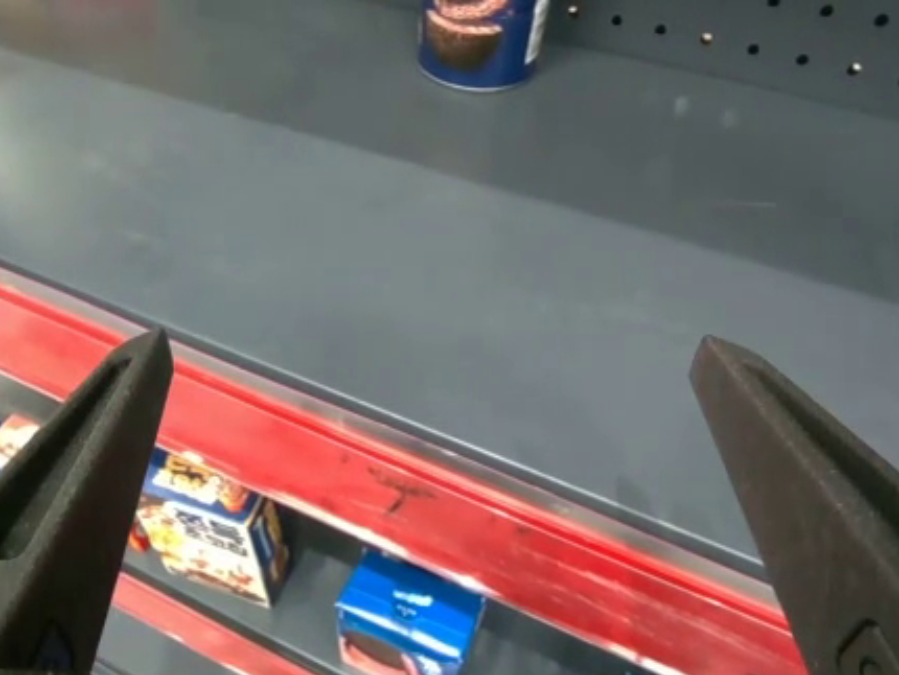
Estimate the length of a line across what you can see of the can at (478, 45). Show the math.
Real size ≈ 6.4 cm
Edges: (419, 45), (540, 45)
Size in pixels = 540 − 419 = 121 px
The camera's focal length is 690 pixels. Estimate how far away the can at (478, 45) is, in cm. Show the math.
Depth = focal length × real size ÷ size in pixels = 690 × 6.4 ÷ 121 = 36.5 cm
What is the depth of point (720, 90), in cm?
37.3
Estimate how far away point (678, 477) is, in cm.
22.9
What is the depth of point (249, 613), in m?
0.582
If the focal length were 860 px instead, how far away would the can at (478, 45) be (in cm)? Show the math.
Depth = focal length × real size ÷ size in pixels = 860 × 6.4 ÷ 121 = 45.5 cm
